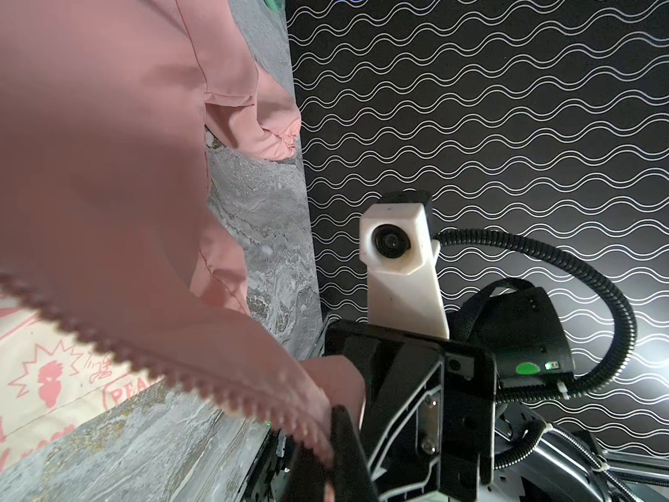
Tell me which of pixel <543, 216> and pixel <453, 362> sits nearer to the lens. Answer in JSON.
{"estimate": "pixel <453, 362>"}

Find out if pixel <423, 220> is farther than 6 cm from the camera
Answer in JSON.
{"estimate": true}

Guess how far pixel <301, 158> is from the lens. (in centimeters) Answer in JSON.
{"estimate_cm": 58.8}

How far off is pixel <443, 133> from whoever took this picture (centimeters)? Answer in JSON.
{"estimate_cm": 54.2}

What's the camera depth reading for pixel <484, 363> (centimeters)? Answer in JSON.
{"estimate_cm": 15.2}

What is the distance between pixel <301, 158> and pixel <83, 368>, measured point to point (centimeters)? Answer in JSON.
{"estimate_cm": 48.8}

